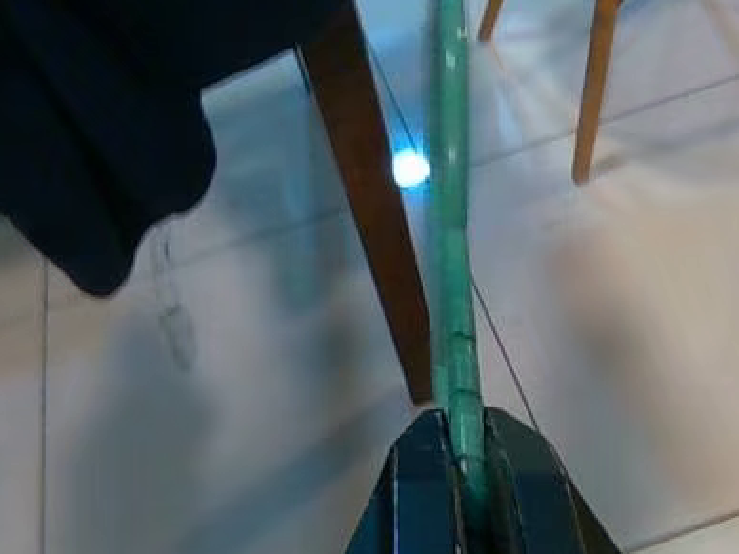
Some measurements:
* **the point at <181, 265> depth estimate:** 98 centimetres.
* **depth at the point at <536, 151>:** 97 centimetres.
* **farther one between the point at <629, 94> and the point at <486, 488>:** The point at <629, 94>.
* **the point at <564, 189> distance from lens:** 93 centimetres.
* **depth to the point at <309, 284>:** 93 centimetres.
